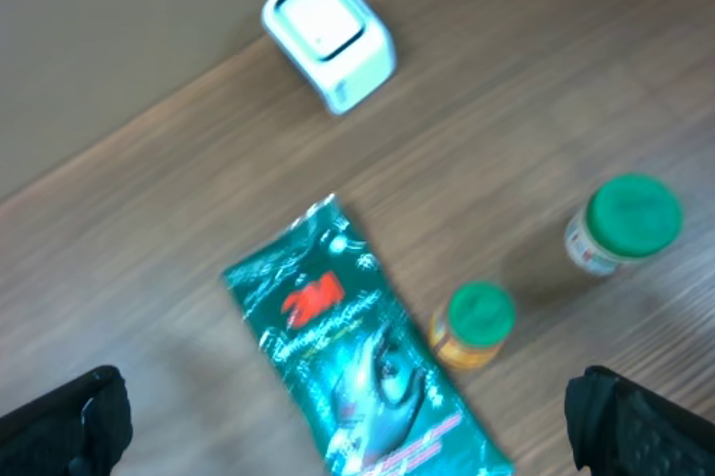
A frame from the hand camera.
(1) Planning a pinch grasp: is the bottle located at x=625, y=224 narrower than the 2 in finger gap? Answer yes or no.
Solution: No.
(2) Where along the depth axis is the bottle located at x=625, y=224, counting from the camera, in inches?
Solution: 14 in.
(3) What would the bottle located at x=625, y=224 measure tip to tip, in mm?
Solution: 97 mm.
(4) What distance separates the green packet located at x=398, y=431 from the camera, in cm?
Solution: 40 cm.
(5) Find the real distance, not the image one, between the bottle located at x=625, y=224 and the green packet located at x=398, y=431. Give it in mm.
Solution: 252 mm.
